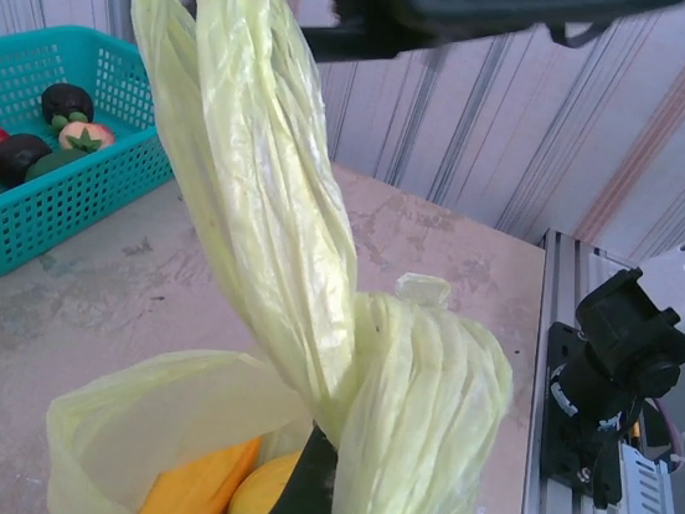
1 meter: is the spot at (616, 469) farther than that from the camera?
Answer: no
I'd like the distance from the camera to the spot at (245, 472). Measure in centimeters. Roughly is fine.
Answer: 33 centimeters
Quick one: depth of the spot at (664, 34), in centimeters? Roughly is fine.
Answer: 56 centimeters
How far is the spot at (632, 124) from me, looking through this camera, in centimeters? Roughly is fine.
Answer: 62 centimeters
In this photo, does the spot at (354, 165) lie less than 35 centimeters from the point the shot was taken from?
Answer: no
